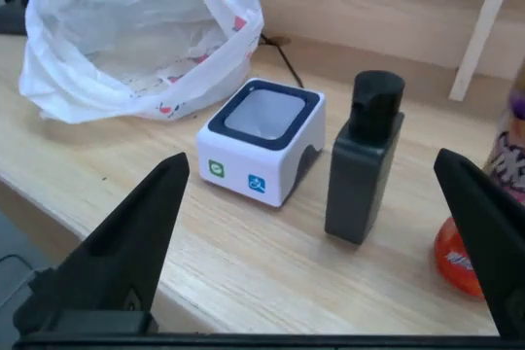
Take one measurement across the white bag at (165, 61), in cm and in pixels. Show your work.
Physical span: about 29.7 cm
Edges: (23, 61), (248, 61)
Span in the image = 248 - 23 = 225 px
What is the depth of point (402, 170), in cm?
35.6
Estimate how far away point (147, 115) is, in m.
0.412
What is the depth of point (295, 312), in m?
0.251
